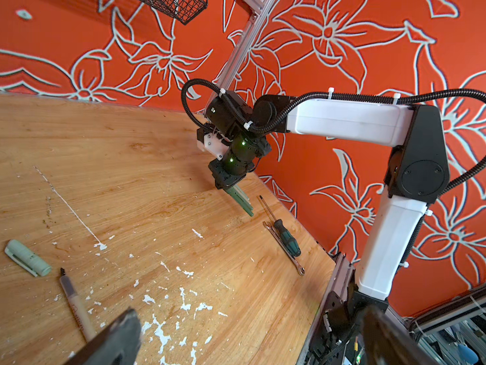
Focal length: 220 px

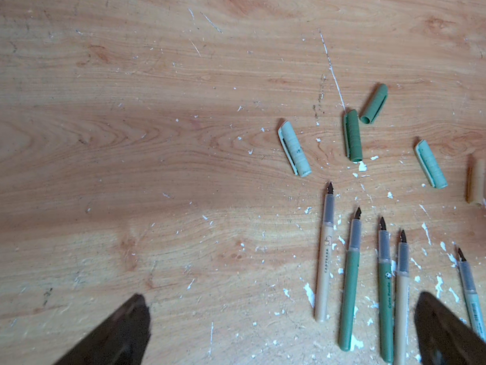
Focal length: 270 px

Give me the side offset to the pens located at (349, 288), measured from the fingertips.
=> right 71 mm
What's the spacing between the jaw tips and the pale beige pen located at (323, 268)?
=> ~174 mm
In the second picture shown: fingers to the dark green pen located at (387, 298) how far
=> ~215 mm
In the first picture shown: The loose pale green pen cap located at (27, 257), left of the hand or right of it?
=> left
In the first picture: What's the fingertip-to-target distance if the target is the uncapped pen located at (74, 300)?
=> ~297 mm
